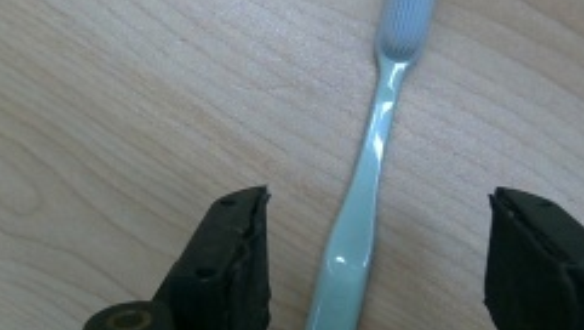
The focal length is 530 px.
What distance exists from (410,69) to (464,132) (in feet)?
0.073

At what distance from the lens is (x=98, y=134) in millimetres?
145

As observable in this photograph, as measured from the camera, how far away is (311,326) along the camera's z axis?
13.5cm

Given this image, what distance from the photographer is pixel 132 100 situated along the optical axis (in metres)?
0.145

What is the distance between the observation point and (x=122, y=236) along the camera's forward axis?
0.143 metres

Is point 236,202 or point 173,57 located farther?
point 173,57

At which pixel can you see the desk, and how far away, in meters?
(3, 49), 0.147 meters

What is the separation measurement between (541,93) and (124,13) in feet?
0.375

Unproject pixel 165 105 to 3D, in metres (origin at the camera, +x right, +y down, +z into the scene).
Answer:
(-0.033, -0.016, 0.145)

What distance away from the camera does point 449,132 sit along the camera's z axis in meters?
0.141

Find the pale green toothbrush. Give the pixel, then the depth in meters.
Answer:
(355, 243), 0.135 meters

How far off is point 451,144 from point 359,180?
27 mm

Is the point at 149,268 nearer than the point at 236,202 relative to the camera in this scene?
No

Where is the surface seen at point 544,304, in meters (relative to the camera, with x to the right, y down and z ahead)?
(0.038, 0.021, 0.076)

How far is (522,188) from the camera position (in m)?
0.139

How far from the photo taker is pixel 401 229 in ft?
0.459

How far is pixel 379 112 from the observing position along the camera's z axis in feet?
0.457

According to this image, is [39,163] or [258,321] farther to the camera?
[39,163]

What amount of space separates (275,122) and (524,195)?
71mm
